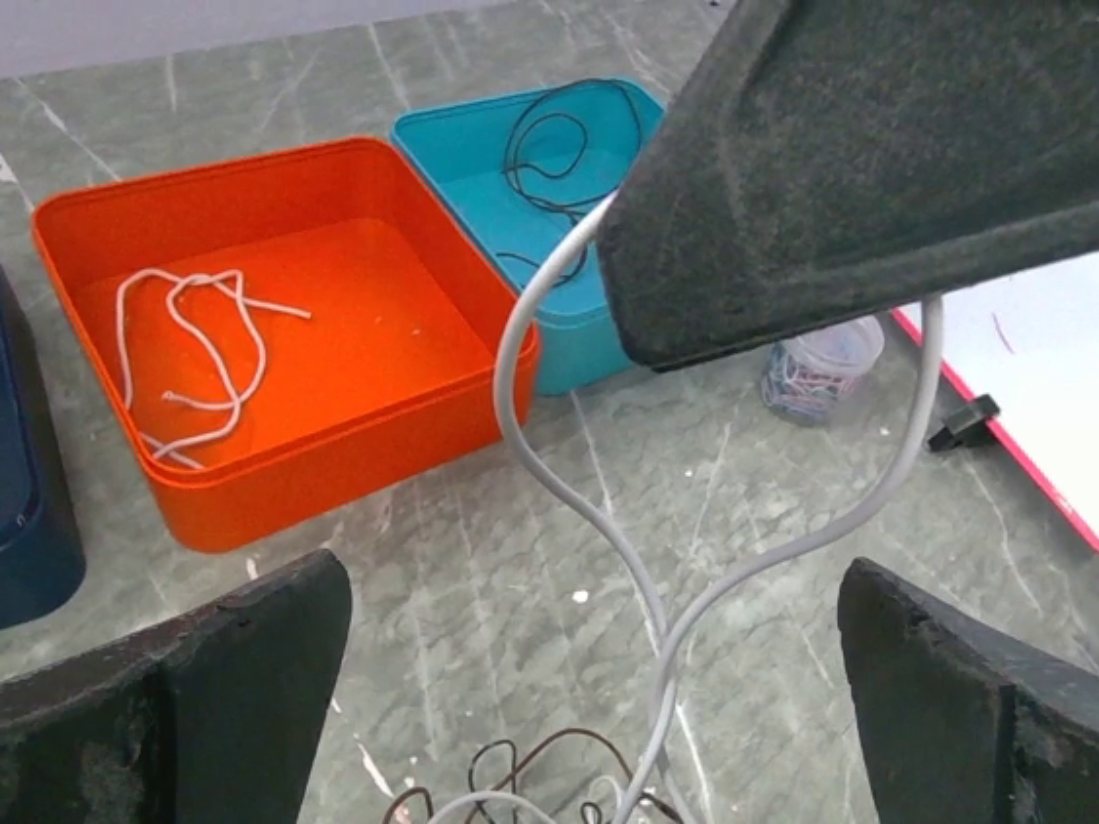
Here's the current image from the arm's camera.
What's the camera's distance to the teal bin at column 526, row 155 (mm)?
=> 568 millimeters.
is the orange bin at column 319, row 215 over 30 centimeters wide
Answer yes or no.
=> No.
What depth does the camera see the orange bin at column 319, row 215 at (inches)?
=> 19.2 inches.
